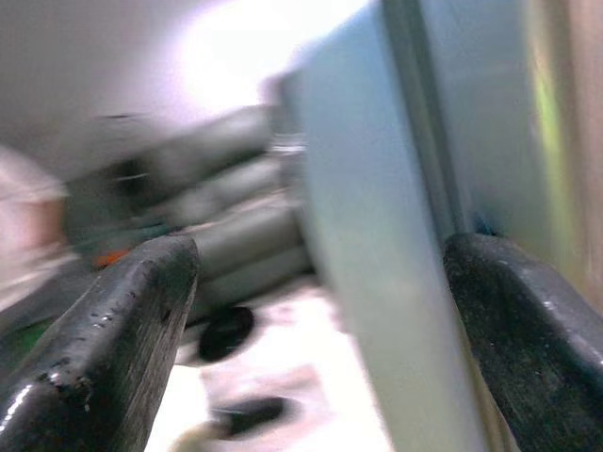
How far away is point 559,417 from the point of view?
60 mm

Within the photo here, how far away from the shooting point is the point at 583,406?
55mm

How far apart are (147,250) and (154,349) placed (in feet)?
0.068

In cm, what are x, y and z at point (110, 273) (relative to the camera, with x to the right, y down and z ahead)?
(-3.7, 1.0, 7.3)

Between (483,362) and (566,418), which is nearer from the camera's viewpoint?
(566,418)

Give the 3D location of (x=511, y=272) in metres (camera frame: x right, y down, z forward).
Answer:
(0.039, 0.009, 0.070)

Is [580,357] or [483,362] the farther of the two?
[483,362]

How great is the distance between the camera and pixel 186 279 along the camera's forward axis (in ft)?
0.300

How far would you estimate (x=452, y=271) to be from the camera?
9.3 cm

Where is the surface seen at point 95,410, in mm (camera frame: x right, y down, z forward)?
(-30, 28, 56)

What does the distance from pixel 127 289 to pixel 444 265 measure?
0.241 feet

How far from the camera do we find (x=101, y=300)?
0.065 m

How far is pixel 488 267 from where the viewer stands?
0.077 m

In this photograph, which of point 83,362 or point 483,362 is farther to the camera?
point 483,362

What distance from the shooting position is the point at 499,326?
75 millimetres

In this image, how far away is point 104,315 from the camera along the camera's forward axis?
0.062 metres

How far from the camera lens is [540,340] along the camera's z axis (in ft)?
0.207
